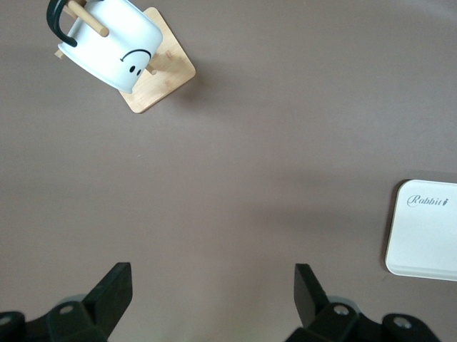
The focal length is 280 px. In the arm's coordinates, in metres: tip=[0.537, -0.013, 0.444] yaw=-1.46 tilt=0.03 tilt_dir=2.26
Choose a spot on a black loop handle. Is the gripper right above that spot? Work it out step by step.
Black loop handle: pixel (53, 23)
Going straight down, the gripper lands at: (232, 180)
Error right in the picture ≈ -0.170 m
Error up in the picture ≈ 0.206 m
Picture right, in the arm's axes = (cos(yaw), sin(yaw)) = (cos(-1.46), sin(-1.46)) = (0.111, -0.994)
Picture up, in the arm's axes = (-sin(yaw), cos(yaw)) = (0.994, 0.111)
Move = error right × picture right + error up × picture up = -0.170 × (0.111, -0.994) + 0.206 × (0.994, 0.111) = (0.186, 0.192) m
New position = tip + move = (0.537, -0.013) + (0.186, 0.192) = (0.723, 0.179) m
Distance to move = √(0.186² + 0.192²) = 0.267 m
Lined up (within 0.02 m)? 0.267 ≥ 0.02, so no
